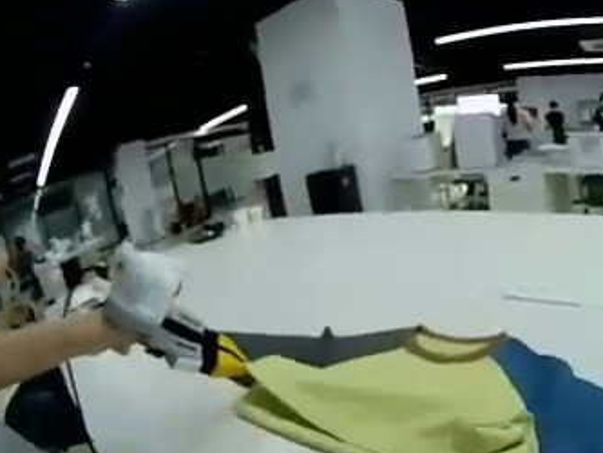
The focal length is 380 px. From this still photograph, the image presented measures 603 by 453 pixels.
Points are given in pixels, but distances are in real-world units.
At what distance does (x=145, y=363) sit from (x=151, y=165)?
5983mm

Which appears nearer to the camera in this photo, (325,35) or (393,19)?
(325,35)

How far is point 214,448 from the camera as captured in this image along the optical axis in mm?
360

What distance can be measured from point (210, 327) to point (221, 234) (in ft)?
3.577

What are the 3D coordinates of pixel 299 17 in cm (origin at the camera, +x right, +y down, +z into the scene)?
(-13.4, -188.6, 310.9)

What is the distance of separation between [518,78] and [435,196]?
3986 mm

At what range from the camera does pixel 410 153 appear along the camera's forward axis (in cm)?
278.4

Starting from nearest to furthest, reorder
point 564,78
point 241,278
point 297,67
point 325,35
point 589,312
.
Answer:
point 589,312 → point 241,278 → point 325,35 → point 297,67 → point 564,78

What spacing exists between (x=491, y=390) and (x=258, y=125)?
380.3 centimetres

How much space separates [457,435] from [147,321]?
1.005 ft

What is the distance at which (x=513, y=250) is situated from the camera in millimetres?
723

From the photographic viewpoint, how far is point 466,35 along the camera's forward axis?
14.340 ft

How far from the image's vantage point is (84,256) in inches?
207.16

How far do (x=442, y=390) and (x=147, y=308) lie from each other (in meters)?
0.315

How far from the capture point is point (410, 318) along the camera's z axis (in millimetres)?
547

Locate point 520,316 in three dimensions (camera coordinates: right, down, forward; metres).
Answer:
(0.305, 0.121, 0.463)

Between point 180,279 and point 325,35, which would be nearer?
point 180,279

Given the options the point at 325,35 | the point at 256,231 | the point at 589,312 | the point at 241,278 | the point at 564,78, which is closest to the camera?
the point at 589,312

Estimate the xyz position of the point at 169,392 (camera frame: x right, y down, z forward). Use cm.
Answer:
(-20.6, 22.6, 50.4)

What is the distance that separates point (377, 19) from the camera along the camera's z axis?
312.3 cm

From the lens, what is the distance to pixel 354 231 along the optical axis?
48.16 inches

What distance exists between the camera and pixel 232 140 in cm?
648.6

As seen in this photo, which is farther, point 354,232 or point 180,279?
point 354,232
